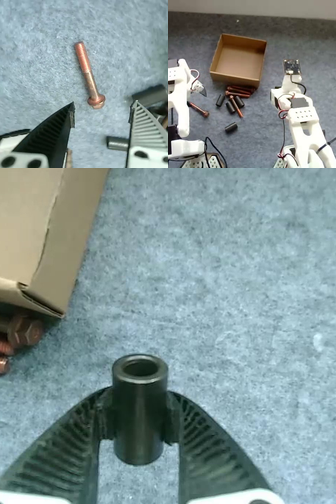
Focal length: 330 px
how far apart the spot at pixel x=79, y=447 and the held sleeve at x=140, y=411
24 mm
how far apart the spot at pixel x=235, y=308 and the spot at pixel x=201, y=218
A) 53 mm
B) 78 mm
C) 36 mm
A)
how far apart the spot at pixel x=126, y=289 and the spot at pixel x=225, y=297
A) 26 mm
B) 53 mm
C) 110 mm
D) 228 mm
B)
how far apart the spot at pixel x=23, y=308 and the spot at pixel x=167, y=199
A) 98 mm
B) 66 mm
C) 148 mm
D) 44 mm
A)
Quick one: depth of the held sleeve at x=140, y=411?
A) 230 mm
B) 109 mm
B)
